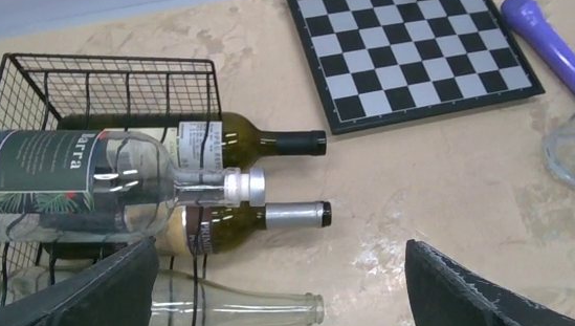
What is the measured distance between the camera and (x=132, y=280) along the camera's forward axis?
4.87 inches

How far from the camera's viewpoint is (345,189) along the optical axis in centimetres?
55.8

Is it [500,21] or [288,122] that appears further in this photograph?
[500,21]

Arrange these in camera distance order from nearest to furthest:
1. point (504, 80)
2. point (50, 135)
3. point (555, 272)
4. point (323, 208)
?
point (50, 135), point (323, 208), point (555, 272), point (504, 80)

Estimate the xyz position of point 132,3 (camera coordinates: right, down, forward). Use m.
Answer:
(-0.226, -0.233, 0.671)

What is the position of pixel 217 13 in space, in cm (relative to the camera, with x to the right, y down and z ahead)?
(-10.3, -22.1, 67.4)

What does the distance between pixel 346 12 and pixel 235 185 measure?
397 millimetres

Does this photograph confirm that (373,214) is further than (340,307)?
Yes

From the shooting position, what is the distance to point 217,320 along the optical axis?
0.430 metres

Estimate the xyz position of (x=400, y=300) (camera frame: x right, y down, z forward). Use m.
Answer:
(0.128, 0.155, 0.501)

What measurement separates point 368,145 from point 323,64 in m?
0.128

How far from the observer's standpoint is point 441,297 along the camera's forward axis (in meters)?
0.108

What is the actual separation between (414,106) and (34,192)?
0.450m

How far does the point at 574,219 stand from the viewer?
0.556m

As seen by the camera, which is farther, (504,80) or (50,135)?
(504,80)

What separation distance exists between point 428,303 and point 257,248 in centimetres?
41.3

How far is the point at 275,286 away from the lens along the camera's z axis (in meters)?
0.502

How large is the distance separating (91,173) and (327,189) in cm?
29.4

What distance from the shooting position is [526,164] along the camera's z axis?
23.16 inches

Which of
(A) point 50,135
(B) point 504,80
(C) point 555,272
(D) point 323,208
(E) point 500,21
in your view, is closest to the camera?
(A) point 50,135

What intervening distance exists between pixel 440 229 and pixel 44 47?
22.76 inches

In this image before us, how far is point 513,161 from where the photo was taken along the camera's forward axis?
1.930 ft

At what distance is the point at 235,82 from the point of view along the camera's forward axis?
620 millimetres
